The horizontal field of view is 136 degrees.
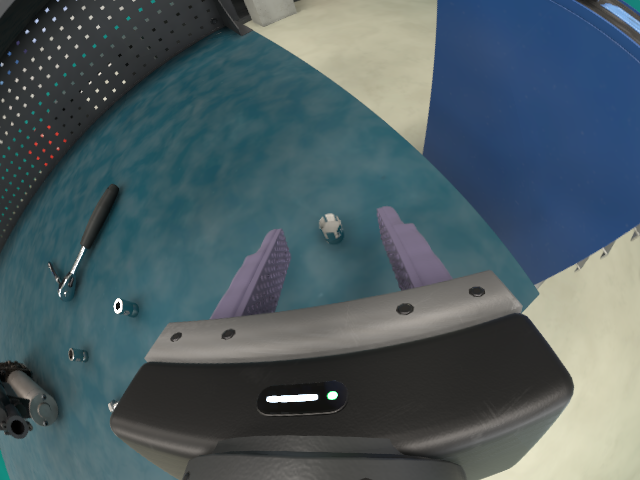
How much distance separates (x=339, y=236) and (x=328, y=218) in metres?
0.019

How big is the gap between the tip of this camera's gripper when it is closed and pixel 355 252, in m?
0.062

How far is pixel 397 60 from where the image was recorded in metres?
1.523

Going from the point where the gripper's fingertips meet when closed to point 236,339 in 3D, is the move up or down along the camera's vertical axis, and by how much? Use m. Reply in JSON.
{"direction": "down", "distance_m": 0.032}

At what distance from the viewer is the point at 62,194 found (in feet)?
1.453

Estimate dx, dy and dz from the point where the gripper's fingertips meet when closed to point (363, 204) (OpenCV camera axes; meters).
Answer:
(0.034, -0.030, 0.072)

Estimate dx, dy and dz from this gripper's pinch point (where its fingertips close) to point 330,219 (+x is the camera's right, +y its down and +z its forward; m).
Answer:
(0.001, -0.014, 0.053)

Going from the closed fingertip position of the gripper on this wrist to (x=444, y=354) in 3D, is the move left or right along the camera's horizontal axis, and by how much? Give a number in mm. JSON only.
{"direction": "right", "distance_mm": 17}

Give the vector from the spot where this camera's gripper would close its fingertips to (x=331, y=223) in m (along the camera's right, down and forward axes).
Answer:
(0.002, -0.011, 0.055)

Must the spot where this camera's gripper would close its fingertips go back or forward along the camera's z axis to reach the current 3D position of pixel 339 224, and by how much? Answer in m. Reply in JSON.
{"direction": "forward", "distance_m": 0.053}

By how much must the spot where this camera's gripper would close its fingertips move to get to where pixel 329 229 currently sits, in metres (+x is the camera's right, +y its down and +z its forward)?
(0.000, -0.005, 0.053)

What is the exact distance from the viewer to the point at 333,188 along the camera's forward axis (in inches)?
10.67

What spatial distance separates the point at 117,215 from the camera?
1.118 feet

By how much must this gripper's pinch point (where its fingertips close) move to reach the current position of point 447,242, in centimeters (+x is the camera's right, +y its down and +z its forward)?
(10.7, 0.6, 4.0)

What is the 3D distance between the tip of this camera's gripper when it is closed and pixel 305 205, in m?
0.093

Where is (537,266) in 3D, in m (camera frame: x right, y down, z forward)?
(0.484, 0.059, 0.461)

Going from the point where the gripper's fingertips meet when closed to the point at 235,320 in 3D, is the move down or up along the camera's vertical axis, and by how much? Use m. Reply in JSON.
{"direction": "down", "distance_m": 0.029}

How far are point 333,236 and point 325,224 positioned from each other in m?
0.018

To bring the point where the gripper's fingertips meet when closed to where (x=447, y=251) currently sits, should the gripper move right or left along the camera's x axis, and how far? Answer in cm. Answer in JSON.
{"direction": "right", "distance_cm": 10.6}
